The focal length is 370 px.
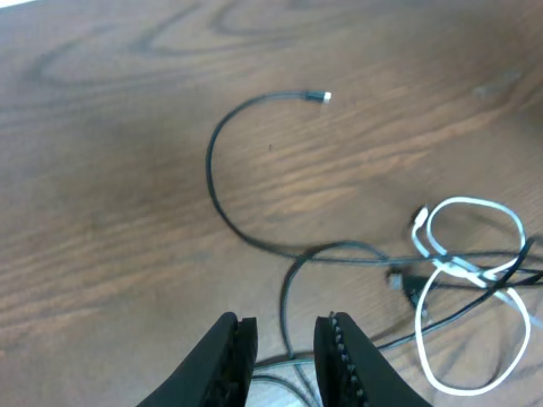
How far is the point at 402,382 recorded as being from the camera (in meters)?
0.061

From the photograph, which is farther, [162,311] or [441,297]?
[441,297]

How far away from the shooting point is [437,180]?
40.0cm

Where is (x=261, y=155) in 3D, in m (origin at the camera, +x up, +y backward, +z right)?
(0.050, -0.388, -0.010)

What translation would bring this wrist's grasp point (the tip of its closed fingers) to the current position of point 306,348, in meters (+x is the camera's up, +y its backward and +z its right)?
(-0.097, -0.234, 0.028)

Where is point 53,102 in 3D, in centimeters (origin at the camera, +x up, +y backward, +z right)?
(10.4, -38.3, -22.3)

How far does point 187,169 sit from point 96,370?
194 mm

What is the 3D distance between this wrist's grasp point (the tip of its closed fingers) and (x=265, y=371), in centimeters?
25.1

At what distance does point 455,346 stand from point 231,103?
13.25 inches

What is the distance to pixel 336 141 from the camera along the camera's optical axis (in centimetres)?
40.3

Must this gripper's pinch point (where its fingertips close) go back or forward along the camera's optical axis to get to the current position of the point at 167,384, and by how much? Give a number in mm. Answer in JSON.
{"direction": "back", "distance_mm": 34}

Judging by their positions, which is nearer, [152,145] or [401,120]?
[152,145]

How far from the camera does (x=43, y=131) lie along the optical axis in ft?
1.218

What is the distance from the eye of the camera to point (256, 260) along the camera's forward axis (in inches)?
13.80

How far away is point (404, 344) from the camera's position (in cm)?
34.0

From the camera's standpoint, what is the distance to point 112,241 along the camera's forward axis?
1.125 ft

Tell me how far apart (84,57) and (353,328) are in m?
0.433

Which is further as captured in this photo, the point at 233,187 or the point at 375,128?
the point at 375,128

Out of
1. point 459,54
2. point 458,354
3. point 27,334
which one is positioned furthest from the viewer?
point 459,54

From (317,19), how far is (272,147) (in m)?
0.192

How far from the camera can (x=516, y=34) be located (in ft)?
1.608

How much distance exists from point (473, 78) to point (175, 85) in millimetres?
366

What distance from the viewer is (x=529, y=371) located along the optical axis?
0.343 meters

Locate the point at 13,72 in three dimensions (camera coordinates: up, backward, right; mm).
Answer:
(135, -389, -267)

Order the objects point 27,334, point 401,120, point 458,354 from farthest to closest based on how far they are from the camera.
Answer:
point 401,120, point 458,354, point 27,334

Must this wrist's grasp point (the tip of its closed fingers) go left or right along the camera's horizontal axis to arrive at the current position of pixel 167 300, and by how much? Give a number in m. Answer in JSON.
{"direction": "left", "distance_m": 0.095}

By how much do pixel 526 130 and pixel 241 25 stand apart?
0.372m
